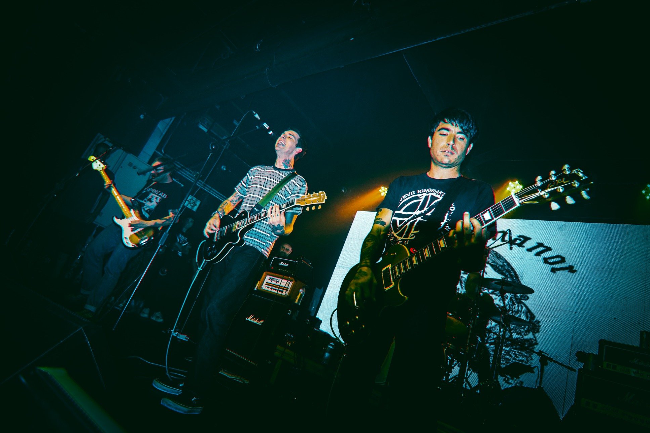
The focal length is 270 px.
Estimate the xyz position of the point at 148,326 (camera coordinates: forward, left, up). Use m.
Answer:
(4.46, 2.92, -1.81)

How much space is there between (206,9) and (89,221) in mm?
5197

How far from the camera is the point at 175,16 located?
224 inches

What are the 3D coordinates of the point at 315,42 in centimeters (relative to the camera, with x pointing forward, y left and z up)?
(373, 13, 243)

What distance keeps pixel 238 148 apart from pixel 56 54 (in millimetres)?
4673

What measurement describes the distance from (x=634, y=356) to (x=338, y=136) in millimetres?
6321

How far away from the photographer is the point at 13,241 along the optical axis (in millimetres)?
3908

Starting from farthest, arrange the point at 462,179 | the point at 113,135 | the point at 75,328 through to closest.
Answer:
1. the point at 113,135
2. the point at 462,179
3. the point at 75,328

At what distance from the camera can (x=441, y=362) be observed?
63.2 inches

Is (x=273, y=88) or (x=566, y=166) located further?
(x=273, y=88)

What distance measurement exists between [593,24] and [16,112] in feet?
29.0

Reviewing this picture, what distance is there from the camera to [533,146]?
480cm

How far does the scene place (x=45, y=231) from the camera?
17.0ft

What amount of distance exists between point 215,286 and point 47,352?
1.50 meters

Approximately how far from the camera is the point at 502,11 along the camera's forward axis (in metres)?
2.28

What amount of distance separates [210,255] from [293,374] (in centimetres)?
171

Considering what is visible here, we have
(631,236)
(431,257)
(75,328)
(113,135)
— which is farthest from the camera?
(113,135)

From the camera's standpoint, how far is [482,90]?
4.41 meters

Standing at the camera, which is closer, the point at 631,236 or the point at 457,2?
the point at 457,2

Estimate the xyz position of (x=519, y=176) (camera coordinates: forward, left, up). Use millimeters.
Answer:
(5156, -3700, 756)

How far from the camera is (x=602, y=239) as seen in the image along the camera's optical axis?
4311mm

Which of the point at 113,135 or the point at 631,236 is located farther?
the point at 113,135

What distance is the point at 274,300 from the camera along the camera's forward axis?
3.65 m
